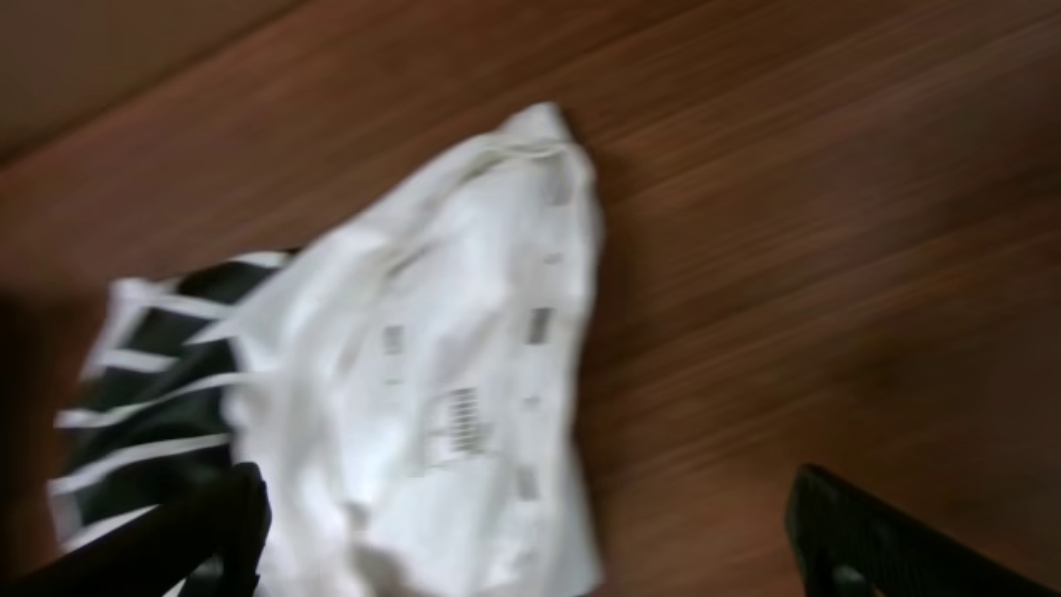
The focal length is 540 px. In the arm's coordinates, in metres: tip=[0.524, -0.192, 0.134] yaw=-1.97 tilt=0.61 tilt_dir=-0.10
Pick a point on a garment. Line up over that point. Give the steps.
Garment: at (382, 364)
Going straight down, the gripper lands at: (594, 417)
Offset right in the image ≈ -0.083 m
Offset up in the image ≈ 0.021 m
Image right, in the arm's axes = (cos(yaw), sin(yaw)) = (cos(-1.97), sin(-1.97)) = (-0.389, -0.921)
Image up, in the arm's axes = (-sin(yaw), cos(yaw)) = (0.921, -0.389)
Move = offset right × image right + offset up × image up = -0.083 × (-0.389, -0.921) + 0.021 × (0.921, -0.389) = (0.052, 0.068) m
Target = tip + move = (0.524, -0.192) + (0.052, 0.068) = (0.576, -0.124) m
Distance to move = √(0.052² + 0.068²) = 0.086 m
Already lined up (within 0.02 m)? 0.086 ≥ 0.02, so no
